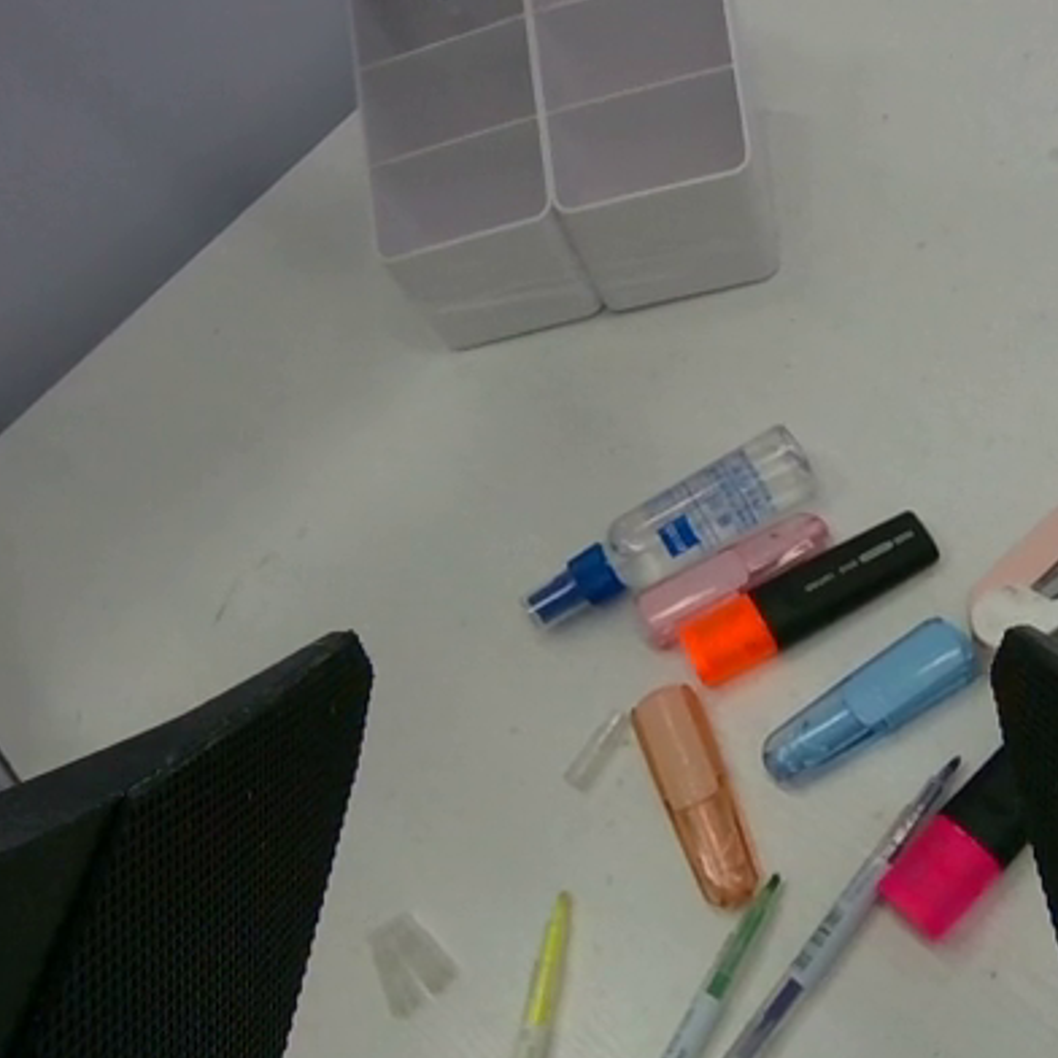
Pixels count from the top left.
<question>The blue pen at x=929, y=665 stays put; if you carried the yellow pen at x=546, y=978 there, would you move it right or left across the image?</question>
<answer>right</answer>
<question>Which vertical direction in the frame gets the blue pen at x=929, y=665 over to the yellow pen at x=546, y=978?</question>
<answer>down</answer>
<question>is the blue pen at x=929, y=665 less than 1 cm across
Yes or no?</question>
<answer>no</answer>
